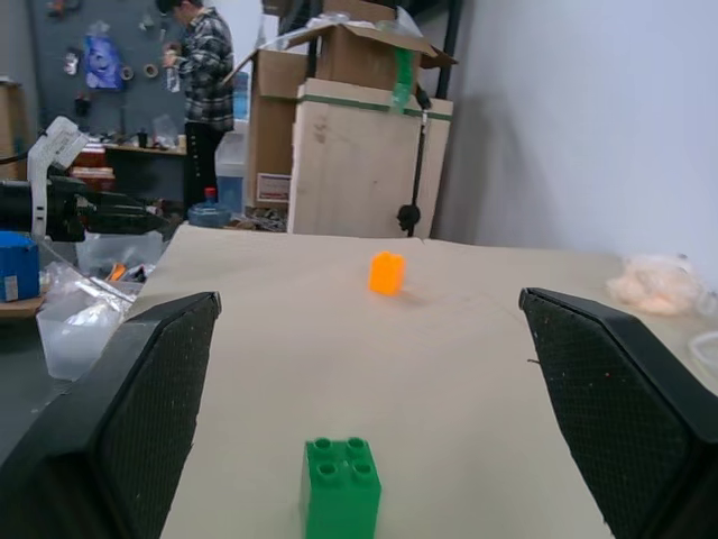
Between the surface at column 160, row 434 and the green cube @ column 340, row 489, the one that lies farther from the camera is the green cube @ column 340, row 489.
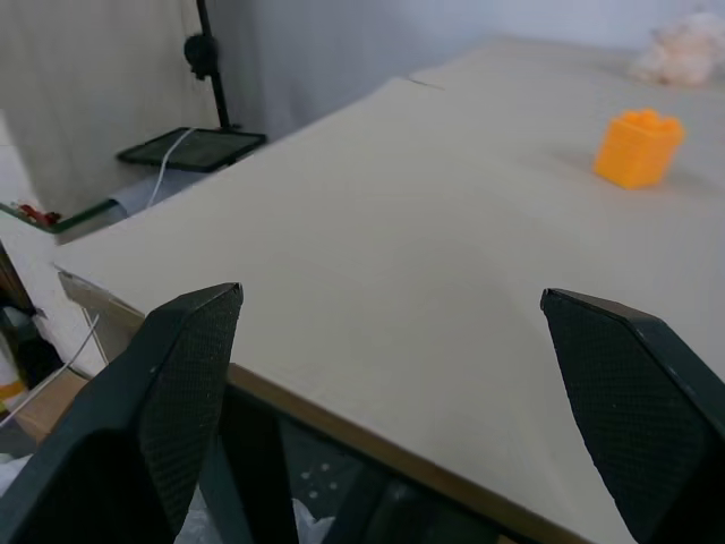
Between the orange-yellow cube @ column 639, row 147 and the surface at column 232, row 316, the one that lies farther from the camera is the orange-yellow cube @ column 639, row 147.
